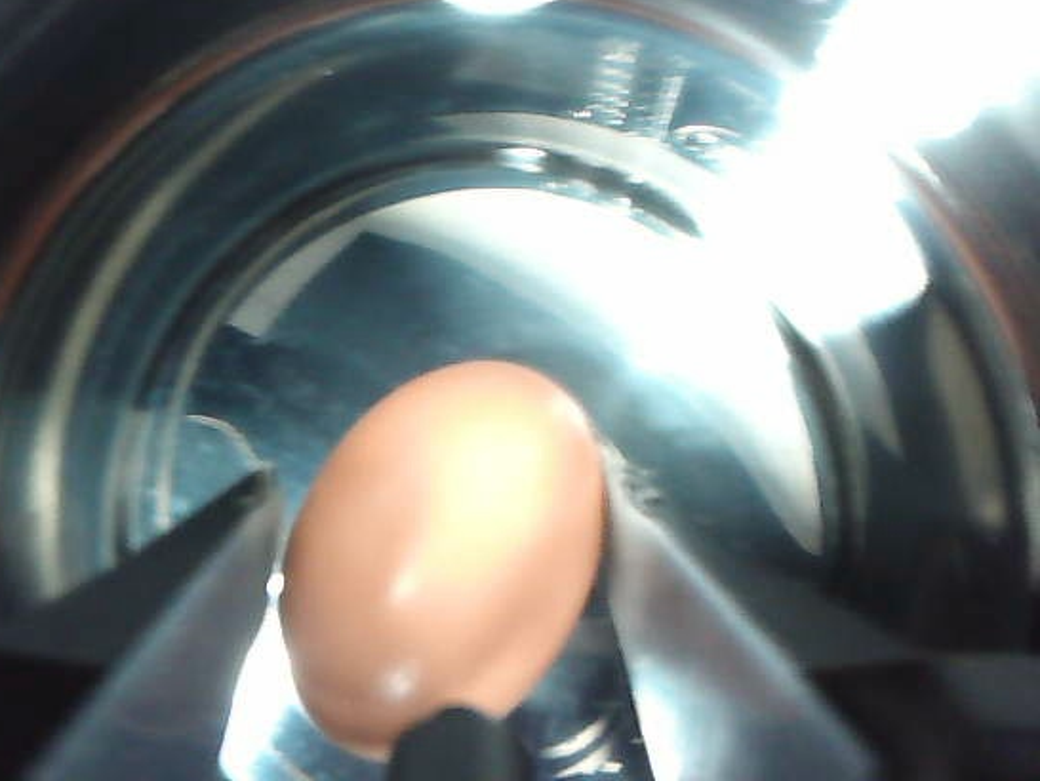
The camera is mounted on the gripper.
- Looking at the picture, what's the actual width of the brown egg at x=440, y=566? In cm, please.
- The brown egg at x=440, y=566: about 3.9 centimetres.
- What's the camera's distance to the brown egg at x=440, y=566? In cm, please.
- It's roughly 10.4 centimetres from the lens.
